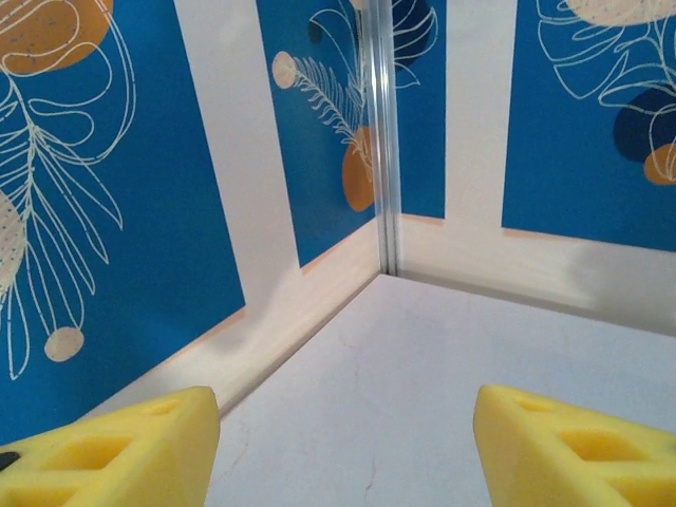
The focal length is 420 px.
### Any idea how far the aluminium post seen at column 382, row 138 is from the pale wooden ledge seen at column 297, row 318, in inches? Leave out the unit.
15.1

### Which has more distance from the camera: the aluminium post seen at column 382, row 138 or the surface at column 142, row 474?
aluminium post seen at column 382, row 138

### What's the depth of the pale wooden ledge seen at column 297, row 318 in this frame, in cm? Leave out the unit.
72.4

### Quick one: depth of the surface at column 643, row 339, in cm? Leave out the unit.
64.4

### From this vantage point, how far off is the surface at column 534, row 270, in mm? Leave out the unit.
767

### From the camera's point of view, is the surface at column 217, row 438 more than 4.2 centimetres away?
Yes.

